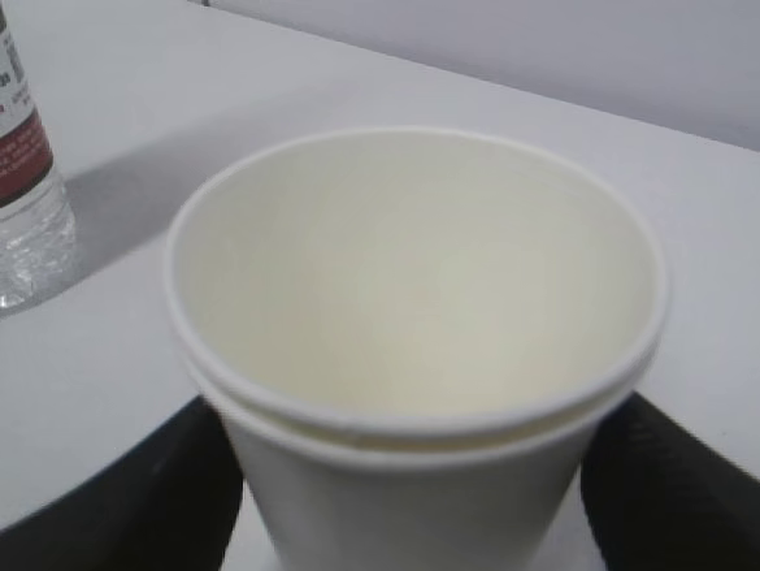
> How far forward until the jaws are level with the bottle at (35, 213)? Round it. Don't use digits.
nine centimetres
> Tell me which way, left or right, the TCP should go for the bottle at (35, 213).
left
> in the cam frame, jaws up or down toward the bottle at (35, 213)
up
